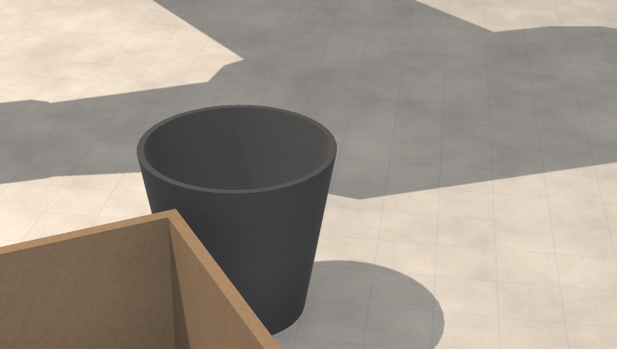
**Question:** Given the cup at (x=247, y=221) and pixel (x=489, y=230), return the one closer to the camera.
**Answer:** the cup at (x=247, y=221)

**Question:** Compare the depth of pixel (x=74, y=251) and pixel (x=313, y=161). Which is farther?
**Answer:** pixel (x=313, y=161)

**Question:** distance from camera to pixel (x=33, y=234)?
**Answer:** 55.5 cm

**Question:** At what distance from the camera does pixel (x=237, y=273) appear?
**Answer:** 45.0 cm

